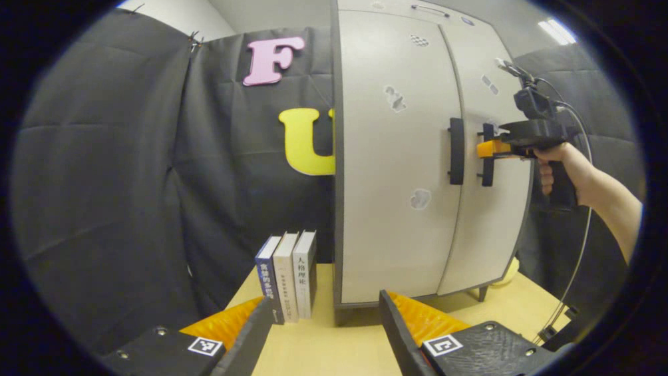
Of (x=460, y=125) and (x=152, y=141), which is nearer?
(x=460, y=125)

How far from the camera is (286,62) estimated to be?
905mm

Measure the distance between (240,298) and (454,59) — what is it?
3.663ft

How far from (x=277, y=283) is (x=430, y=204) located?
17.97 inches

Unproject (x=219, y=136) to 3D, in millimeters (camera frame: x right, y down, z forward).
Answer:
(-544, -288, 889)

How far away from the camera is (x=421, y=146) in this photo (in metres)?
0.42

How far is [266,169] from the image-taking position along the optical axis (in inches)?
37.10

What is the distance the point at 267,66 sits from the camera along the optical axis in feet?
2.94

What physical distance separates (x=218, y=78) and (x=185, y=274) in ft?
3.82

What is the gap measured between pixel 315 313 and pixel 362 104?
719 mm

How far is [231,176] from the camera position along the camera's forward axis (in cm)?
91.9

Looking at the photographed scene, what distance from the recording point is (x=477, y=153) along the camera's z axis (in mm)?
423

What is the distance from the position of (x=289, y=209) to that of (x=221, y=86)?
0.81m

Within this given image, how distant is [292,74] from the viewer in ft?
2.99

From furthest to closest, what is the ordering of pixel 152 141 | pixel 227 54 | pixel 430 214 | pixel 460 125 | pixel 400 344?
1. pixel 227 54
2. pixel 152 141
3. pixel 430 214
4. pixel 460 125
5. pixel 400 344

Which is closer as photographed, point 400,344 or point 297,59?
point 400,344

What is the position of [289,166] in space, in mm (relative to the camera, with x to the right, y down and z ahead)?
(-202, -112, 956)

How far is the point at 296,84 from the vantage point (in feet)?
3.02

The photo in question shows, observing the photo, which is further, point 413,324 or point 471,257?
point 471,257

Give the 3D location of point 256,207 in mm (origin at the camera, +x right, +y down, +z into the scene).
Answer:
(-367, 106, 957)

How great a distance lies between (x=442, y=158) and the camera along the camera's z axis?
1.395ft

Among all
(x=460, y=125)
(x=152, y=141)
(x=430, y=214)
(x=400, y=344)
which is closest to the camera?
(x=400, y=344)

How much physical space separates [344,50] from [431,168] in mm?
354
